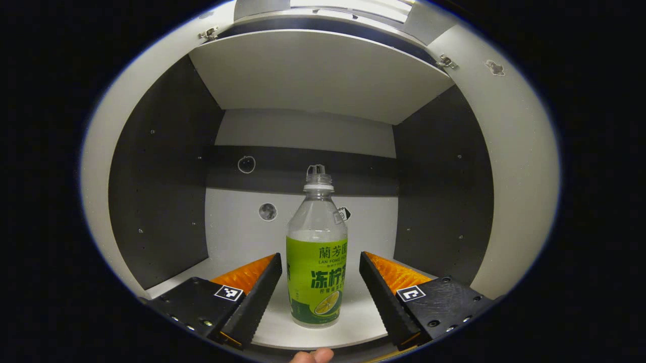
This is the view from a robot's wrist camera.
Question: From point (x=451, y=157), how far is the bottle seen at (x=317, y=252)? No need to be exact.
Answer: approximately 27 centimeters

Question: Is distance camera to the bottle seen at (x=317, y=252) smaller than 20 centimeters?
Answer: yes

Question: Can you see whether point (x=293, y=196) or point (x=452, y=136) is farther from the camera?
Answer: point (x=293, y=196)

